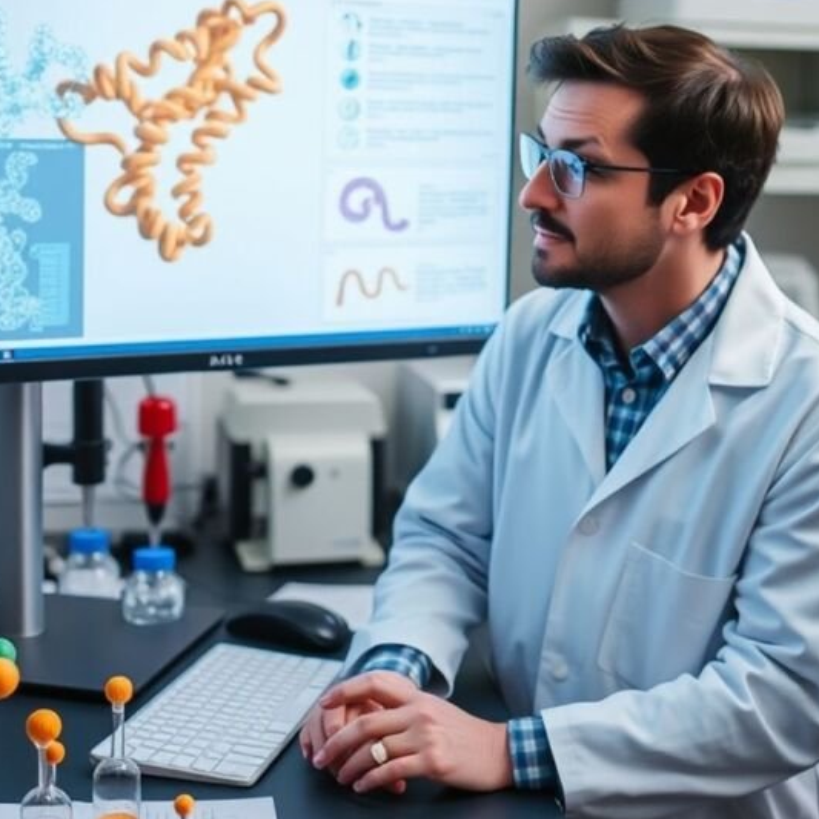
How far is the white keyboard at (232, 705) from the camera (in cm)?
125.6
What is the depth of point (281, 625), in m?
1.480
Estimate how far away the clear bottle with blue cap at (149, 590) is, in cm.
155.4
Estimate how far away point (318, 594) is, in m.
1.778
